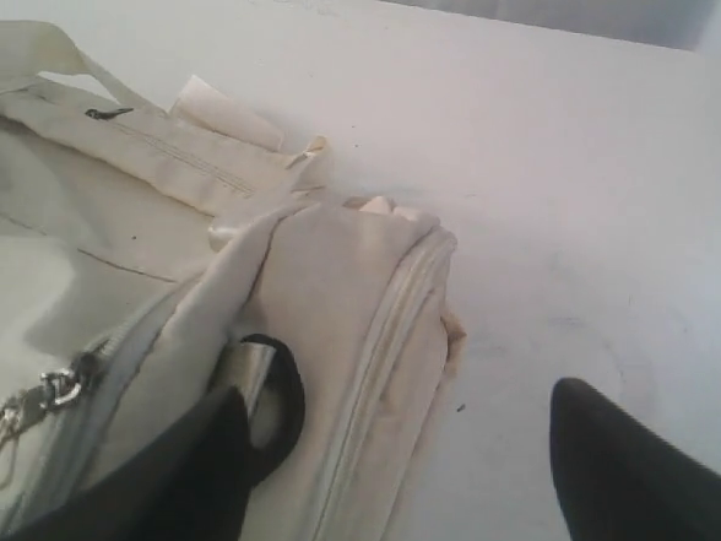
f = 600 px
The lateral and vertical move bringing the gripper in line with the white paper tag near (226, 111) is 130 millimeters left and 22 millimeters up.
The distance from the camera to the white paper tag near (226, 111) is 493 millimeters.
